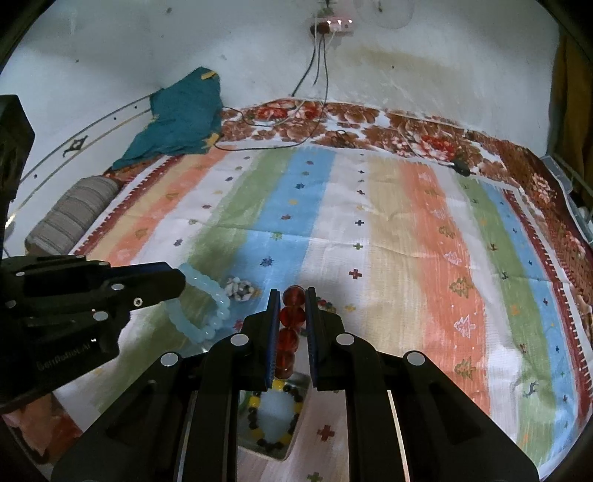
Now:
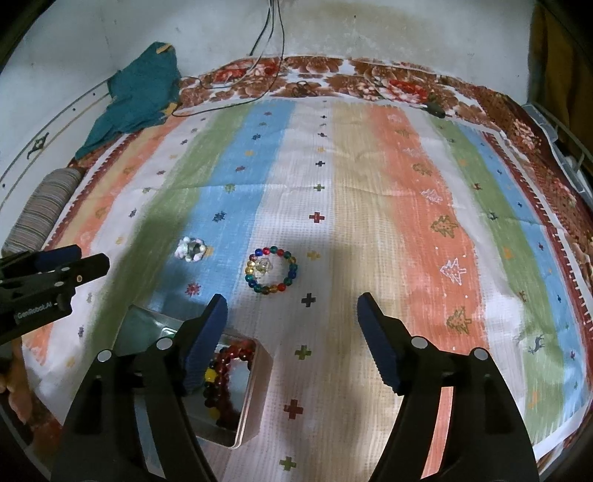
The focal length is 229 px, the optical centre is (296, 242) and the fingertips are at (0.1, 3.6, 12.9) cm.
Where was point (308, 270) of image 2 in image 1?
[346, 320]
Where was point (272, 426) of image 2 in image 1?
[304, 446]
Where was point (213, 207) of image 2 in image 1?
[260, 252]
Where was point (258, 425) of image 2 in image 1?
[296, 445]
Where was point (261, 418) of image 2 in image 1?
[296, 439]
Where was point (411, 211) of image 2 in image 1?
[434, 273]
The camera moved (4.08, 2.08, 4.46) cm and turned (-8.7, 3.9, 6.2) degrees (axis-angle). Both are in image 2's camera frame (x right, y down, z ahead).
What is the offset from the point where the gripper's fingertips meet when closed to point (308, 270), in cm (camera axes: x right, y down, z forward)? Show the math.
In image 1: (346, 320)
Lens distortion: too large to triangulate
Depth by eye ≈ 25.8 cm
Right of the camera ≈ 1.5 cm
Down from the camera ≈ 3.2 cm
Offset = (right, down, depth) - fingertips = (1.5, 3.2, 25.8) - (0.1, 3.6, 12.9) = (1.4, -0.4, 12.9) cm
Between the fingers? no
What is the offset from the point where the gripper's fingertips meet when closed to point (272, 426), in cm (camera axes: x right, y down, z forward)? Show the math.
In image 1: (304, 446)
Lens distortion: too large to triangulate
Depth by eye ≈ 15.5 cm
Right of the camera ≈ -2.1 cm
Down from the camera ≈ 16.6 cm
Offset = (right, down, depth) - fingertips = (-2.1, 16.6, 15.5) - (0.1, 3.6, 12.9) = (-2.2, 13.0, 2.6) cm
Between the fingers? no
